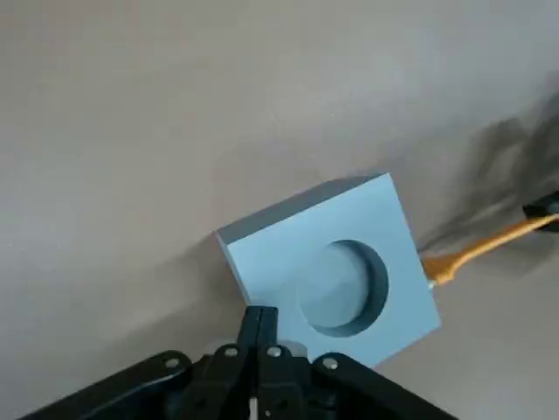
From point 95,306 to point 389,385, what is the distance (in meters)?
0.188

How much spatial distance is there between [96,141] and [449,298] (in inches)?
11.00

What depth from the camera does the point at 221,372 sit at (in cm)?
9.8

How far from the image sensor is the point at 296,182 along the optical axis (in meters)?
0.235

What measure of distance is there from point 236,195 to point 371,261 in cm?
9.8

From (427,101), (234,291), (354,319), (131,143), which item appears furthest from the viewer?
(427,101)

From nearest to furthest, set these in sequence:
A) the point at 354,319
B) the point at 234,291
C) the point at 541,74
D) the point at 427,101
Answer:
1. the point at 354,319
2. the point at 234,291
3. the point at 427,101
4. the point at 541,74

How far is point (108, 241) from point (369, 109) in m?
0.198

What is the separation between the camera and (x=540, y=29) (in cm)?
27.5

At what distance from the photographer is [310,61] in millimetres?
232

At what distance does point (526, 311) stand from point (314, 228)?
0.807 feet

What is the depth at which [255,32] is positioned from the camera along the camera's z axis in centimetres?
22.2

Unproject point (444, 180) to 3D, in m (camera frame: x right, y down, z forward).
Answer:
(0.127, -0.027, 0.263)

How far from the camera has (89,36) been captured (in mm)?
200

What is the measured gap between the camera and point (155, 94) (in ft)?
0.690

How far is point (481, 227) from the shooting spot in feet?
0.898

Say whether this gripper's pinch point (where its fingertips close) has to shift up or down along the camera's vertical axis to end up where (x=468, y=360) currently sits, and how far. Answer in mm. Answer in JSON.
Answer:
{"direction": "down", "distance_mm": 70}

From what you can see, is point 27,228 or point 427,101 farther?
point 427,101

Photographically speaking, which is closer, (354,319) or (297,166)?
(354,319)

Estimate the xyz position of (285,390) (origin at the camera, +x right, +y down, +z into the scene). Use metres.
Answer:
(0.001, 0.043, 0.082)

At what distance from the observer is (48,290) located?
0.203 metres

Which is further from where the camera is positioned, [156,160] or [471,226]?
[471,226]

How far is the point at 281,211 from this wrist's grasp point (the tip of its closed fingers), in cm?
6.2

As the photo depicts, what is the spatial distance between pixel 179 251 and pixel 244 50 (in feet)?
0.453

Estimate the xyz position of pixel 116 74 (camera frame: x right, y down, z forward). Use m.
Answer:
(-0.100, -0.085, 0.205)

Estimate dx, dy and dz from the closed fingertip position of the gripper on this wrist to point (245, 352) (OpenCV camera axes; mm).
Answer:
(-3, -5, -44)

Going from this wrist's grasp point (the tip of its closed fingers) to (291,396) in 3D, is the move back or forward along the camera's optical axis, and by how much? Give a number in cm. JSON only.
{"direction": "back", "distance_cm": 7.6}
